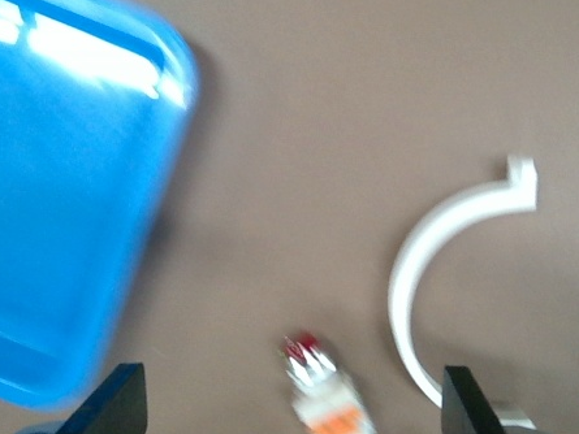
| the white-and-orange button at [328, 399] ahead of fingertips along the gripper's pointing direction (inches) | 5.9 |
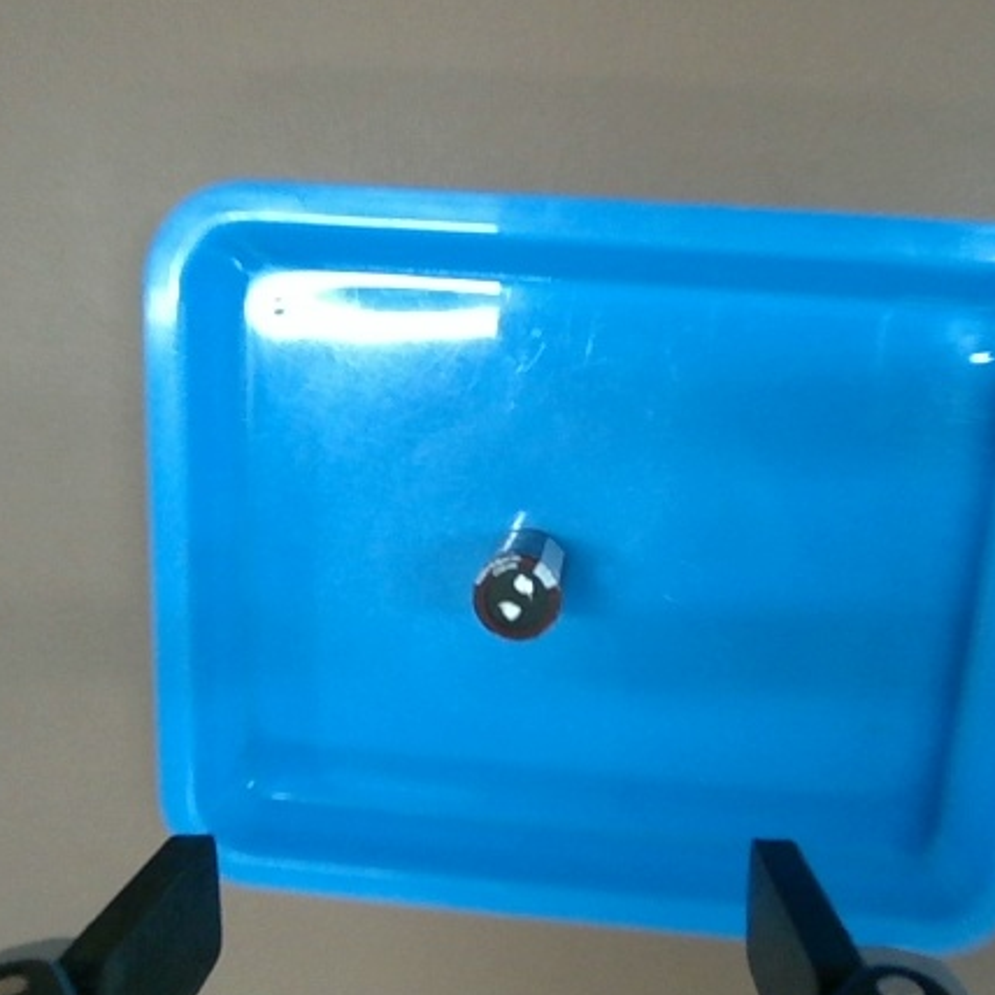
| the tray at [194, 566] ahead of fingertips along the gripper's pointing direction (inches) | 6.8 |
